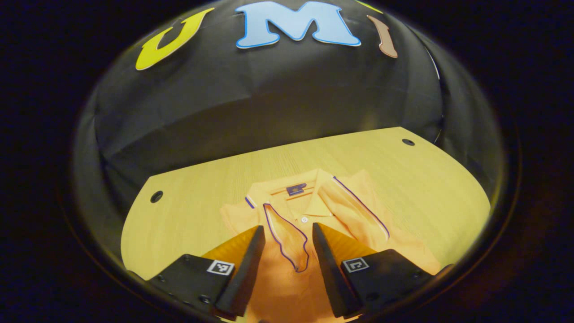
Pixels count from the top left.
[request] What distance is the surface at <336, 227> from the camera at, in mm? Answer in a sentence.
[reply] The estimated depth of the surface at <336, 227> from the camera is 199 mm.
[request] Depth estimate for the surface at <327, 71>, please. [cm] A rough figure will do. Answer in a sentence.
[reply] The distance between the lens and the surface at <327, 71> is 35 cm.
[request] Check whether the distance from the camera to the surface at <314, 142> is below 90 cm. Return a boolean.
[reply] True
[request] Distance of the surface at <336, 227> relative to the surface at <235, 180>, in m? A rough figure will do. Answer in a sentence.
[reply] The distance from the surface at <235, 180> to the surface at <336, 227> is 0.27 m.
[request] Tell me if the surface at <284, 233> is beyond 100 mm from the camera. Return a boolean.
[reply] True
